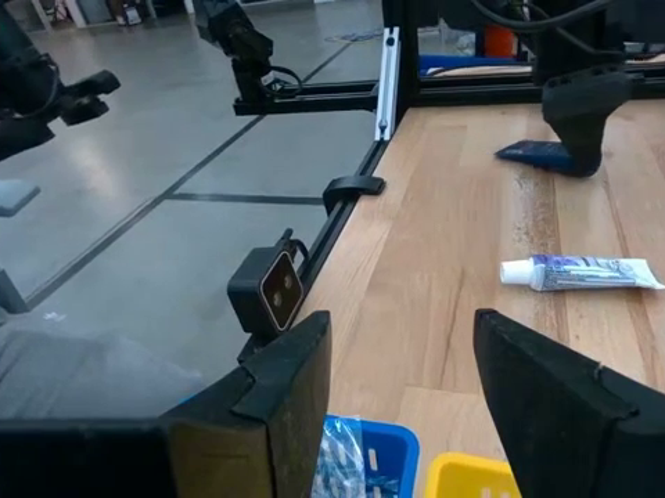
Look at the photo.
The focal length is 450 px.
> Need the farther of the spot at pixel x=198, y=129 and the spot at pixel x=498, y=444 from the camera. Answer in a sentence.
It's the spot at pixel x=198, y=129.
> Need the farther of the spot at pixel x=190, y=338 and the spot at pixel x=222, y=458 from the camera. Answer in a sentence.
It's the spot at pixel x=190, y=338.
> From where this photo was taken, how far away is the spot at pixel x=117, y=155? Answer in feet. Tell me briefly.
Estimated at 10.2 feet.
> I want to know how far the spot at pixel x=281, y=140 is from the camera. Answer in feet. Tell me briefly.
Estimated at 9.4 feet.
> Find the distance between the spot at pixel x=147, y=180 and the camera. Answer in feet. Tell me briefly.
Maybe 8.9 feet.
